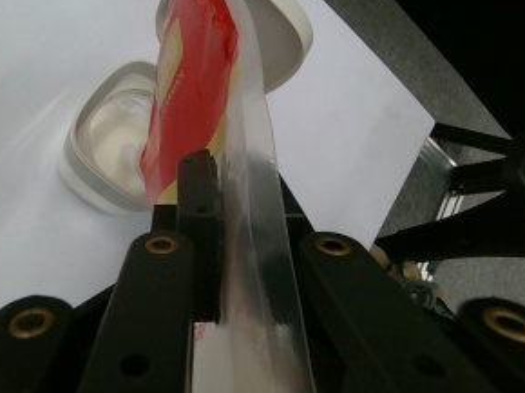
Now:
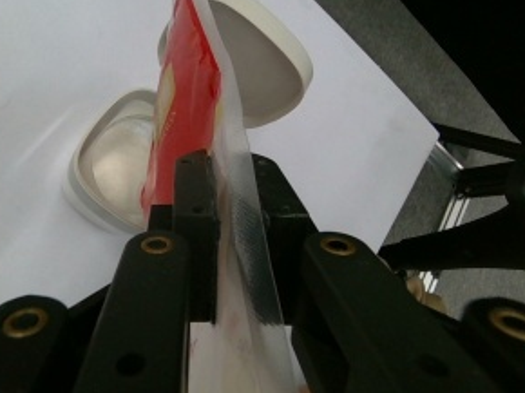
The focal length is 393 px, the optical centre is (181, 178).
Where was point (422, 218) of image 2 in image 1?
[417, 215]
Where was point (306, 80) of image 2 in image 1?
[306, 45]
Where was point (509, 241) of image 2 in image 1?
[506, 228]
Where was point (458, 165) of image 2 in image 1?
[452, 163]
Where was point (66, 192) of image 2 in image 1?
[61, 172]
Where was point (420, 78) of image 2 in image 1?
[414, 76]
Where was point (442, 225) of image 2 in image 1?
[438, 217]
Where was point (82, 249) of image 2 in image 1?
[78, 231]
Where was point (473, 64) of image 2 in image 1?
[465, 61]
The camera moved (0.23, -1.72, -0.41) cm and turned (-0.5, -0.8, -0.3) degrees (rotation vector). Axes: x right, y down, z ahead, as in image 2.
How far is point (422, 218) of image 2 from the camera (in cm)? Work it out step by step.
Match in image 1: (417, 215)
Lens distortion: small
With the camera's turn undone = (417, 215) rotated by (0.5, 0.8, 0.3) degrees = (424, 213)
Parallax in y = 213 − 218 = -5 px, too small to triangulate
Estimated depth ≈ 132.1 cm
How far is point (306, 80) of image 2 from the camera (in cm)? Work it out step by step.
Match in image 1: (306, 45)
Lens distortion: small
With the camera's turn undone = (306, 45) rotated by (0.5, 0.8, 0.3) degrees = (313, 41)
Parallax in y = 41 − 80 = -39 px
Pixels from centre = 41 − 178 = -137 px
Depth = (focal length × move down − pixels from centre × move ahead) / parallax = (393 × (-1.72) − (-137) × (-0.41)) / (-39) = (-675.96 − 56.17) / (-39) = -732.13 / (-39) = 18.8 cm
